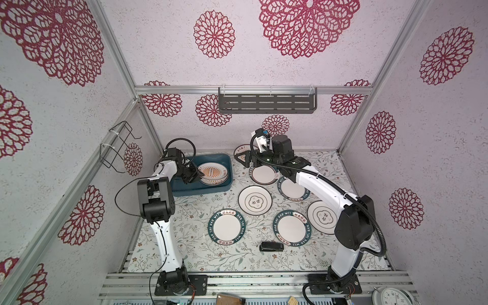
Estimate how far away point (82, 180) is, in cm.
63.0
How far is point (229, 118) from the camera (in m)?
1.108
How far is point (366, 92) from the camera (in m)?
0.966
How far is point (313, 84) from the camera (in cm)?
94.8
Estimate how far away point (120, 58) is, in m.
0.825
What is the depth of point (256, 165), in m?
0.722
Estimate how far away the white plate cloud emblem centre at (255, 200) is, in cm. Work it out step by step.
Endpoints: (237, 200), (273, 200)
True size: about 18.6 cm
Size in pixels = 273 - 237 = 36 px
Focal length: about 190 px
Depth = focal length * true size / size in pixels = 190 * 18.6 / 36 = 98.2 cm
